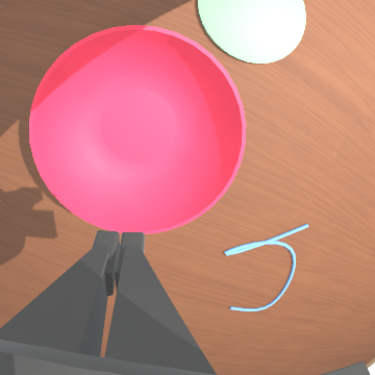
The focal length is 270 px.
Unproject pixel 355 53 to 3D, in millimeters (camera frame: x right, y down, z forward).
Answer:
(173, -130, 214)

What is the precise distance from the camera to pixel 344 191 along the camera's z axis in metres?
0.28

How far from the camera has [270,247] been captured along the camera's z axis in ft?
0.99

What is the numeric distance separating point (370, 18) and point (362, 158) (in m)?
0.15

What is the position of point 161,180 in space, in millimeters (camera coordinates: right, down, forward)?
(-23, -6, 238)

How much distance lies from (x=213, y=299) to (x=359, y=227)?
21.5 centimetres

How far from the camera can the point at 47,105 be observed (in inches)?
6.87

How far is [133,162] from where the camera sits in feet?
0.77

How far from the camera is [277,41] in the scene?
0.660 ft

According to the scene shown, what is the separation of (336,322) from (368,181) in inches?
11.39

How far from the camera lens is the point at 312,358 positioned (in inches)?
18.49

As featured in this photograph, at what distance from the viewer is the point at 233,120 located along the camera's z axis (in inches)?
7.69

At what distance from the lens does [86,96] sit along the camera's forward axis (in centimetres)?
19.8

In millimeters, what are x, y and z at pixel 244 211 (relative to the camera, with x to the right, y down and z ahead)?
(59, 25, 275)

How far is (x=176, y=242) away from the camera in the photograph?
0.28 metres
